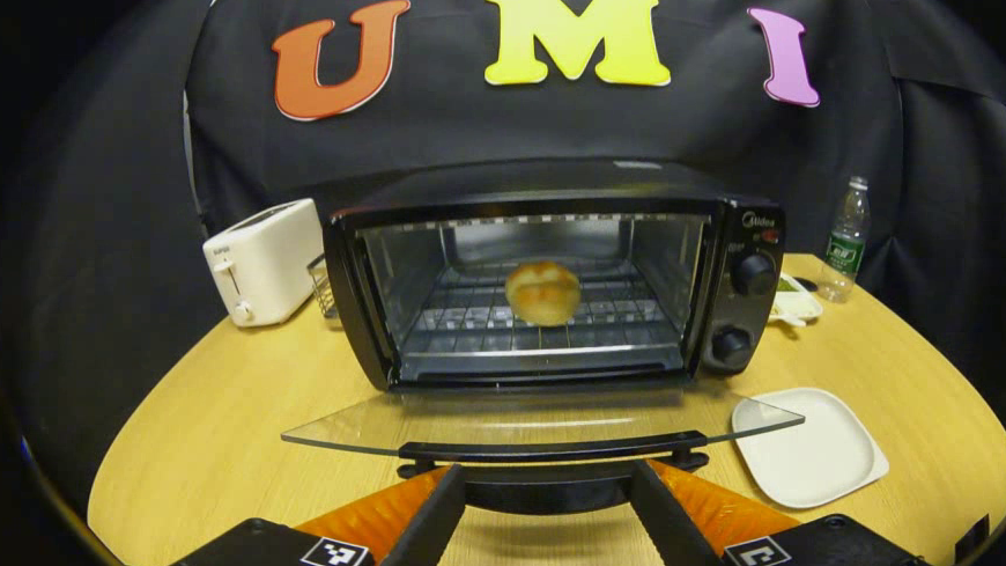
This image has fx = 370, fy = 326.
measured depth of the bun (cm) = 31.9
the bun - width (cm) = 6.6
